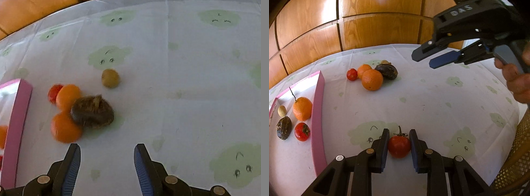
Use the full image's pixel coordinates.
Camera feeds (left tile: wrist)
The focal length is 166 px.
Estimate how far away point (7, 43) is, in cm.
47.7
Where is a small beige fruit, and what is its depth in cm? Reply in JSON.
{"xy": [110, 78], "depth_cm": 20.5}
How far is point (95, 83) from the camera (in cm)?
23.2
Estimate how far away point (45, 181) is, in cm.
7.2
